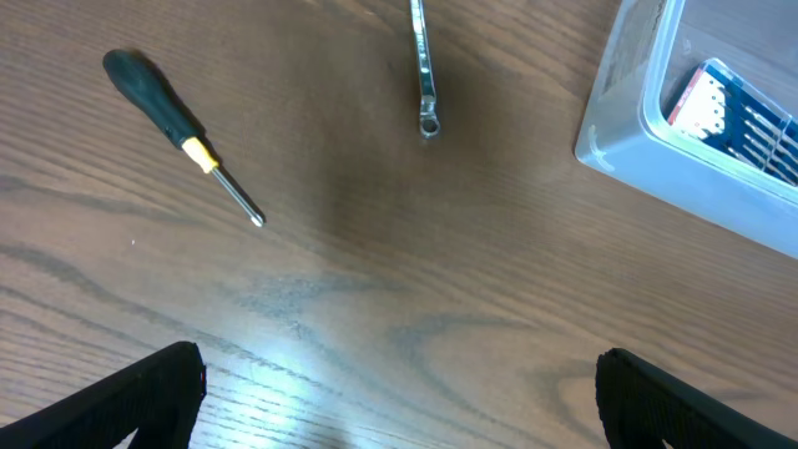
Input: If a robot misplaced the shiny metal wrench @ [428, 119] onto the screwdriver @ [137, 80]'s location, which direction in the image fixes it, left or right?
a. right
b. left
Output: a
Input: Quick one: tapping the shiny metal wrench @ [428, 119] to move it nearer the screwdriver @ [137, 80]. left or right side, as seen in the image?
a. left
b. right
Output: b
